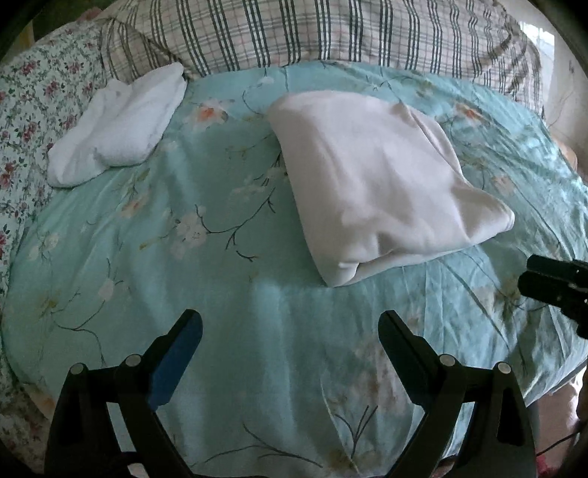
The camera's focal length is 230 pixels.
Input: Work out whether the white garment seen at x=376, y=176 or the point at x=424, y=368 is the more distant one.
Output: The white garment seen at x=376, y=176.
Input: What's the distance to the turquoise floral bedspread seen at x=205, y=228 from the camera position, in cm?
Output: 23.2cm.
Input: The point at x=342, y=78 vs the point at x=275, y=217, which is nearer the lens?
Output: The point at x=275, y=217.
Input: Find the depth of the point at x=289, y=286. (in cm)
Output: 18.9cm.
